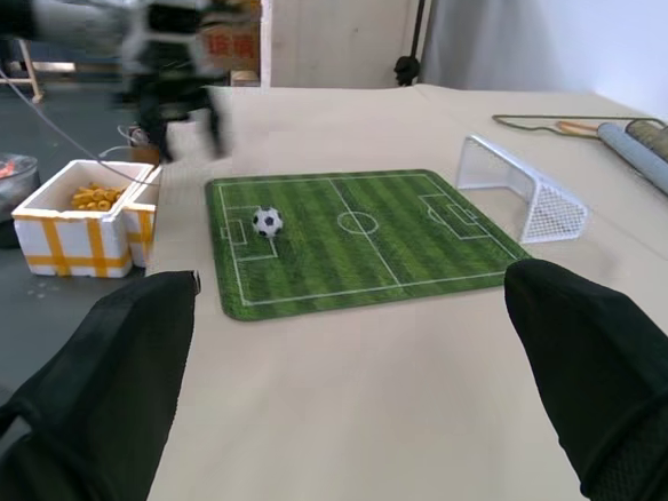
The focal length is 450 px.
| ball in frame | YES |
| pixel of the goal | (x=519, y=190) |
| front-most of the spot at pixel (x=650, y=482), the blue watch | not in frame |
